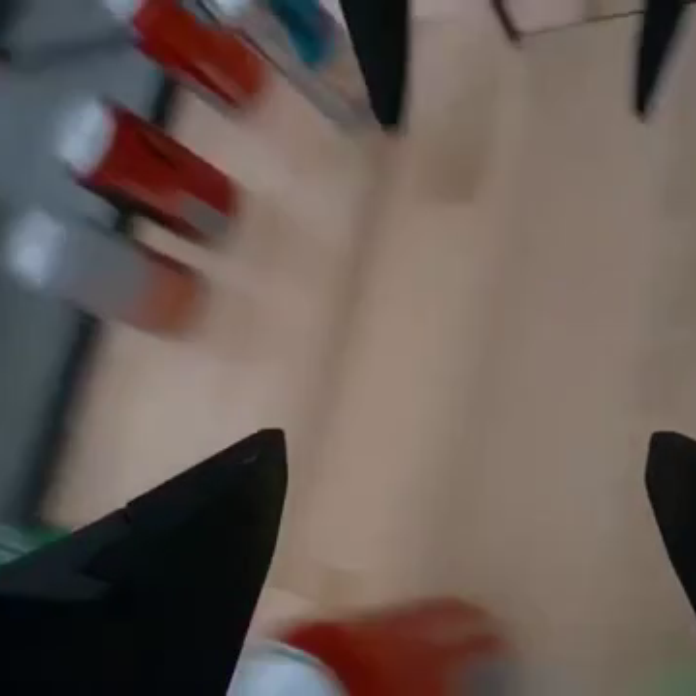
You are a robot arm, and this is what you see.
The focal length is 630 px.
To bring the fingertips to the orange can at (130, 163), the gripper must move 21 cm left, 3 cm up and 35 cm forward.
